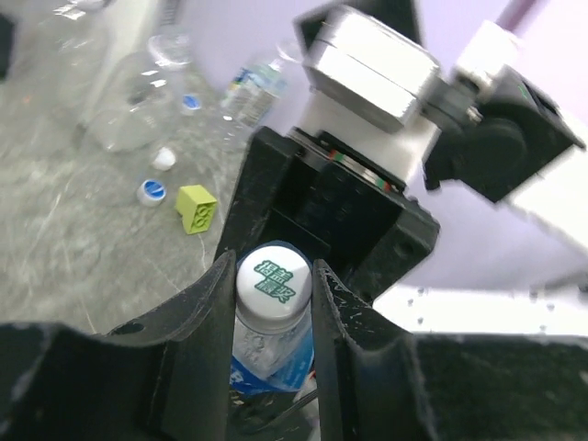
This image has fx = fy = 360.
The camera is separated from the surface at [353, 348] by 6.0 cm.
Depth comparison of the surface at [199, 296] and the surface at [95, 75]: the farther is the surface at [95, 75].
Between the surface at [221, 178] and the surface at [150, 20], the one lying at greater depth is the surface at [221, 178].
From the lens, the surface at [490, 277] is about 62.1 cm away.
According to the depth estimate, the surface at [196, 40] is 65.0 cm from the camera.
